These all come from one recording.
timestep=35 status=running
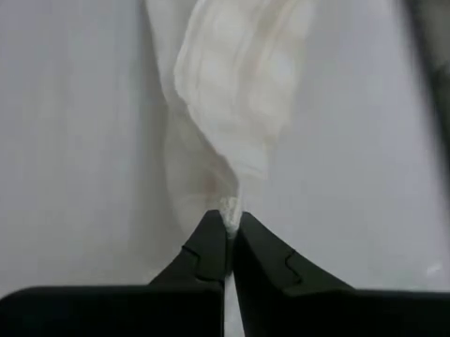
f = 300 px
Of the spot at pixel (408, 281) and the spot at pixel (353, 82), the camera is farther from the spot at pixel (353, 82).
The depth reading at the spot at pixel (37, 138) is 12.8 inches.
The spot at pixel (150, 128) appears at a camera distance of 14.8 inches.
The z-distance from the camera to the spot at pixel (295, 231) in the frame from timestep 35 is 15.9 inches.
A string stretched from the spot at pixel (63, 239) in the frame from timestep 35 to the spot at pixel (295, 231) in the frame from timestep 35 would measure 11.0 inches.
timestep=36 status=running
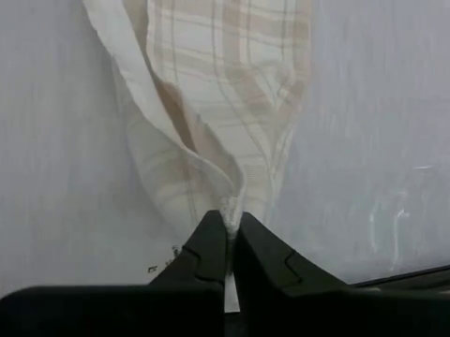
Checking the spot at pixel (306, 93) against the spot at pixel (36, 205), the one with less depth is the spot at pixel (36, 205).
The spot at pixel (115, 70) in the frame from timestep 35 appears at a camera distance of 15.0 inches.
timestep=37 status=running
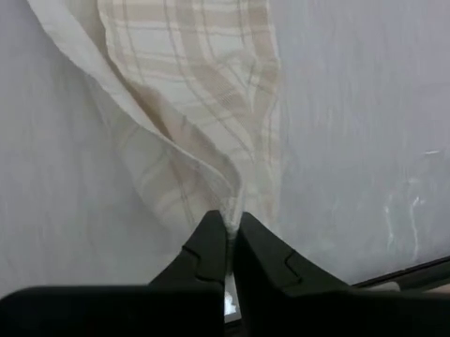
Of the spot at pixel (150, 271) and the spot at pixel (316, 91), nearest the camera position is the spot at pixel (150, 271).
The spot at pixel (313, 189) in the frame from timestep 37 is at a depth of 13.1 inches.
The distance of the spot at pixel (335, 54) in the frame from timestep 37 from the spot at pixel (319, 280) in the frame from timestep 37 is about 13.7 inches.
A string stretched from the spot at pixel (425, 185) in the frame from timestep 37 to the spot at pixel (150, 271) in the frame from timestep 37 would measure 12.8 inches.
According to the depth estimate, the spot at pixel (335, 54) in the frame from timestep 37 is 14.0 inches from the camera.
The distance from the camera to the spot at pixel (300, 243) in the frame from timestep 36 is 12.9 inches.
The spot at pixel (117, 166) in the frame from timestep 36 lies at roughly 11.1 inches from the camera.
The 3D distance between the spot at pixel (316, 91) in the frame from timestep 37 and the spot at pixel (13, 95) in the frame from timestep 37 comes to 12.1 inches.
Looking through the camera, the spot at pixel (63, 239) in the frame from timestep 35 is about 12.1 inches away.
